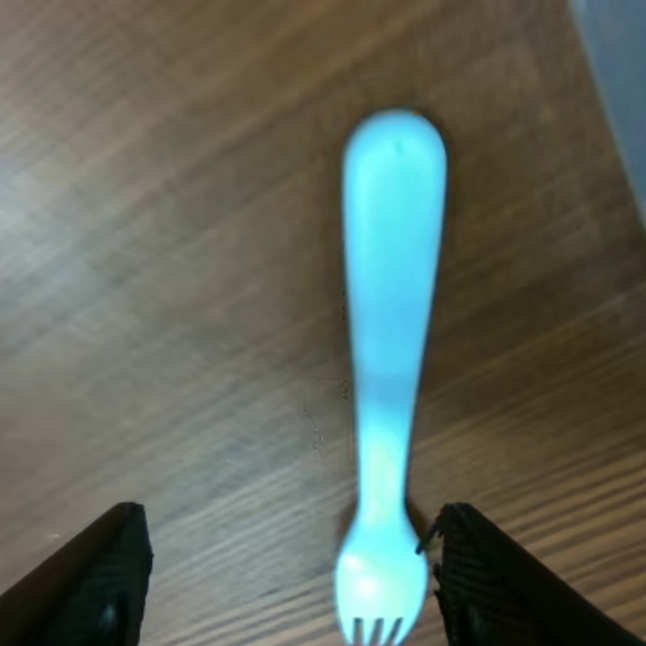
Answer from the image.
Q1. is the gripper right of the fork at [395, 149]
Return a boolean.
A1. false

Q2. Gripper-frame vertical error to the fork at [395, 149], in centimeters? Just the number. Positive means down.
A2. -5.1

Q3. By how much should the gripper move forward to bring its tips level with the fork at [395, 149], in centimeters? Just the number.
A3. 5.5

